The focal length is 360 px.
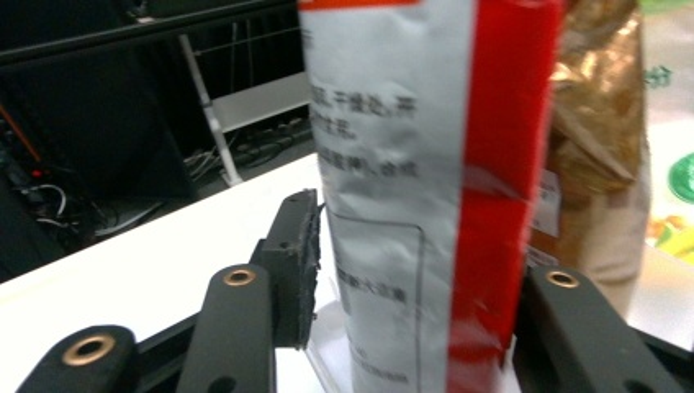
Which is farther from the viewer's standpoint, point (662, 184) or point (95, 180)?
point (95, 180)

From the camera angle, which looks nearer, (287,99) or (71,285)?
(71,285)

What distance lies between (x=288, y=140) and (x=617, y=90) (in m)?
1.95

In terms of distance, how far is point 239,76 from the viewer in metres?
1.61

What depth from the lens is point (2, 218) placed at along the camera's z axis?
2.977ft

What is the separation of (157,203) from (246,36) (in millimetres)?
814

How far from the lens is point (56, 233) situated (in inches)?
45.43

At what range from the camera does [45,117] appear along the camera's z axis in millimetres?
1255

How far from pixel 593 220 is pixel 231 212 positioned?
272mm

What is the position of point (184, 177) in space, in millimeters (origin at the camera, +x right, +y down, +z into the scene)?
(-594, -70, 1294)

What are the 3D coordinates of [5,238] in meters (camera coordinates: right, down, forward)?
(-0.895, 0.109, 0.926)

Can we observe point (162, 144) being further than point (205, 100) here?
No

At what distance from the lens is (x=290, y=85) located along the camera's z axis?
5.416ft

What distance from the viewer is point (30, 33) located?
3.599 ft

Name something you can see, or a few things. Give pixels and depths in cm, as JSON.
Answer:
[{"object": "brown foil pouch", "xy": [598, 123], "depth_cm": 8.6}]

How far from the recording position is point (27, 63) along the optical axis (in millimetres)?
714

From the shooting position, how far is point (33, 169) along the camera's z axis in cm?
130.7
